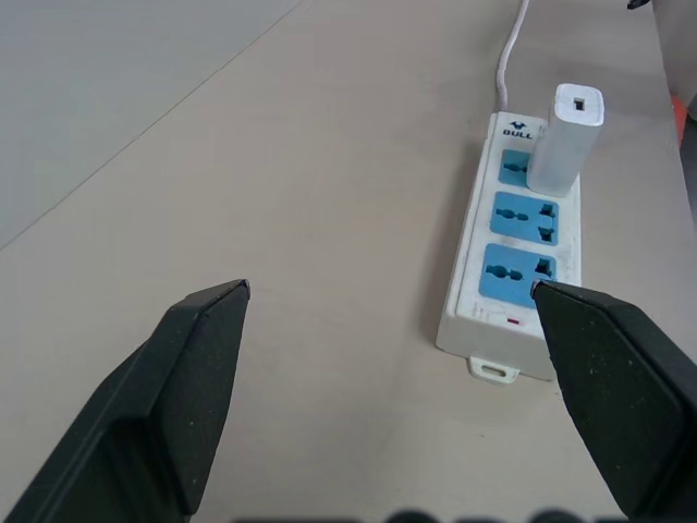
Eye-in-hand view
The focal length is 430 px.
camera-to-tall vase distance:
Tall vase not found
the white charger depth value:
21 centimeters
